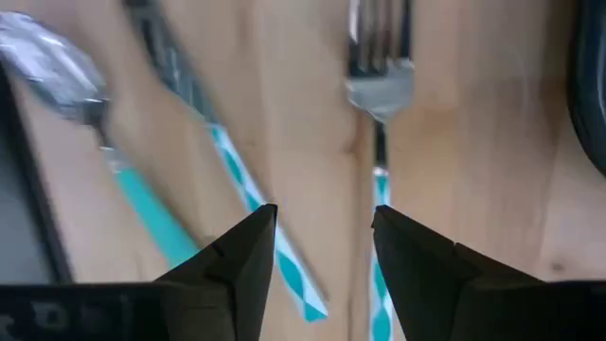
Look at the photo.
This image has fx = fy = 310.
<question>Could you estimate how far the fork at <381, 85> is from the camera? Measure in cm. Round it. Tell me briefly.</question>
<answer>I'd say 14 cm.</answer>
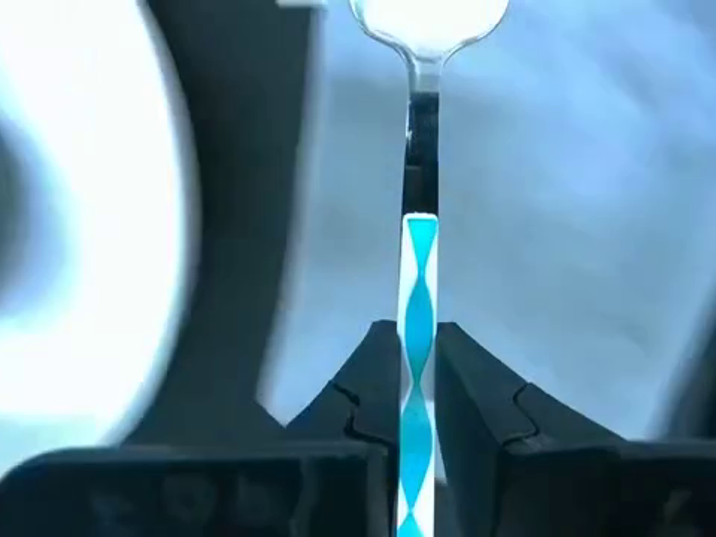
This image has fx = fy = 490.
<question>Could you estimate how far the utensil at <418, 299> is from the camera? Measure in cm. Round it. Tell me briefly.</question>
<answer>I'd say 10 cm.</answer>
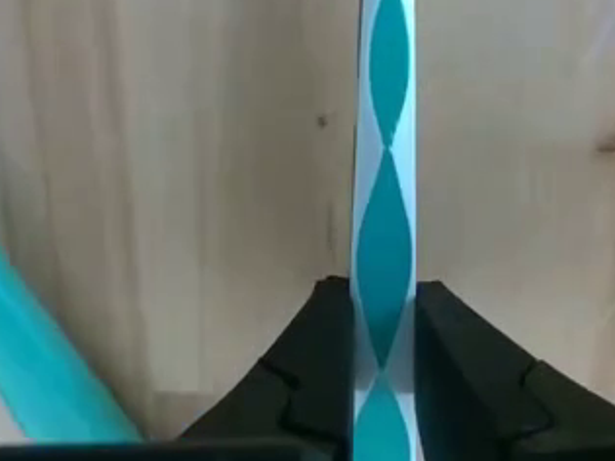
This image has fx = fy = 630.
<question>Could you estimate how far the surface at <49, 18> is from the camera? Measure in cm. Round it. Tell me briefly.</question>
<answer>I'd say 11 cm.</answer>
